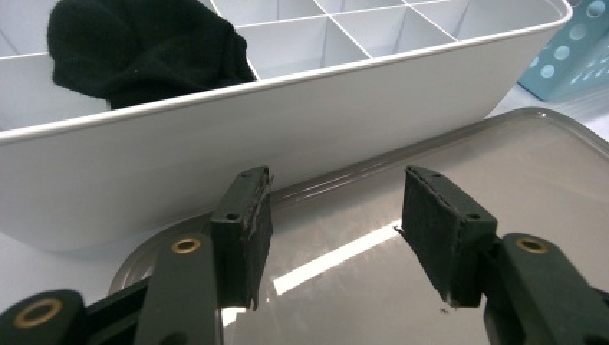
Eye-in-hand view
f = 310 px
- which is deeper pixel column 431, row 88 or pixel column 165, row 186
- Pixel column 431, row 88.
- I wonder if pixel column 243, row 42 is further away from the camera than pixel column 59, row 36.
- Yes.
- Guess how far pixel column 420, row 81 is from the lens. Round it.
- 14 cm.
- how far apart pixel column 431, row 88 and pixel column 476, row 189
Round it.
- 7 cm.
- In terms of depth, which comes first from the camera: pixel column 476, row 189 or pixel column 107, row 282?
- Pixel column 107, row 282.
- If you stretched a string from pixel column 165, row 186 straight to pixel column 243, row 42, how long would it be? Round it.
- 8 cm.
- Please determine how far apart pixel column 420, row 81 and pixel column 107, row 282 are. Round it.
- 16 cm.
